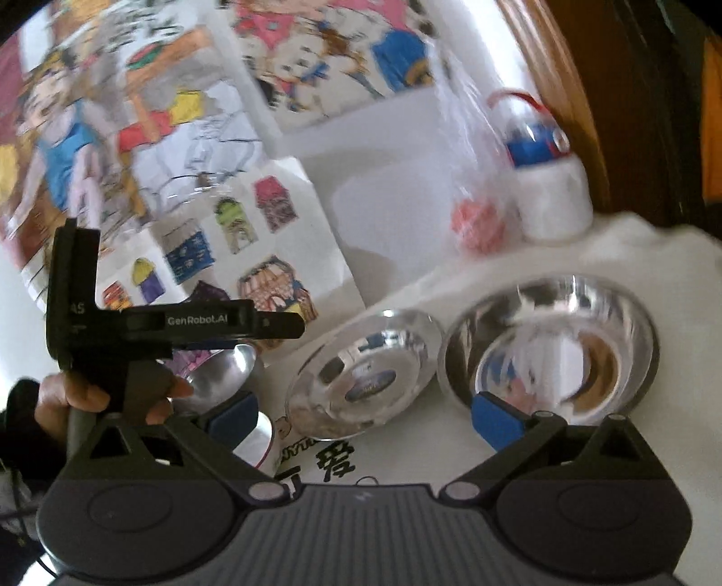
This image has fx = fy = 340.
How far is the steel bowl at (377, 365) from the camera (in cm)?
32.1
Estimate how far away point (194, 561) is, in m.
0.034
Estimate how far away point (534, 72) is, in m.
0.334
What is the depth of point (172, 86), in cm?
27.9
